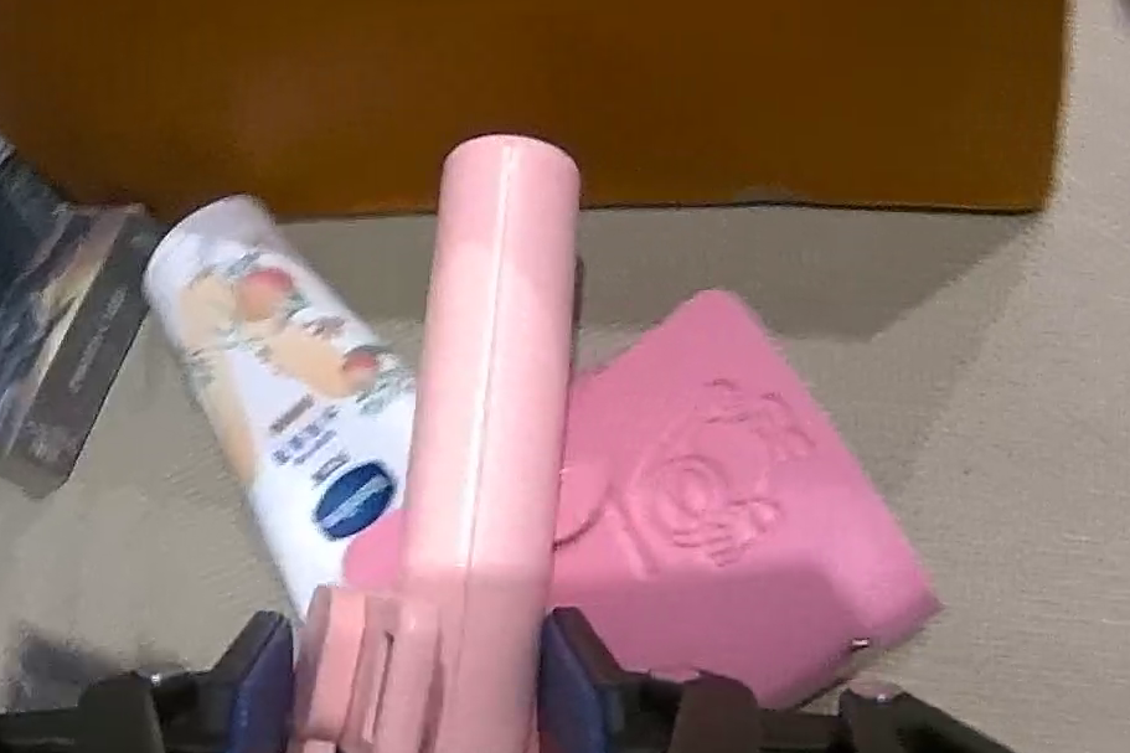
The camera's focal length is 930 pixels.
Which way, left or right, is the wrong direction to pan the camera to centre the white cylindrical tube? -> Right.
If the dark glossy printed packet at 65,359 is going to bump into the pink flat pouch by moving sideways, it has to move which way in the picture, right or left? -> Right.
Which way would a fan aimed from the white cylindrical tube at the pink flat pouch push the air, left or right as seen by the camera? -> Right.
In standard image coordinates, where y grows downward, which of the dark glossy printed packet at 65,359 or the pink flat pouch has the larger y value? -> The pink flat pouch.
